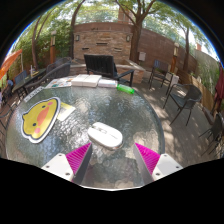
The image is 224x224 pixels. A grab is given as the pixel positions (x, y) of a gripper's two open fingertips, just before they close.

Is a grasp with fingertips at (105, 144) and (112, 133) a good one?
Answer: No

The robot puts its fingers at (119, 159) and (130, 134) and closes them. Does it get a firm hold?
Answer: No

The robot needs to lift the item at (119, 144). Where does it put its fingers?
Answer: [[97, 148], [111, 126]]

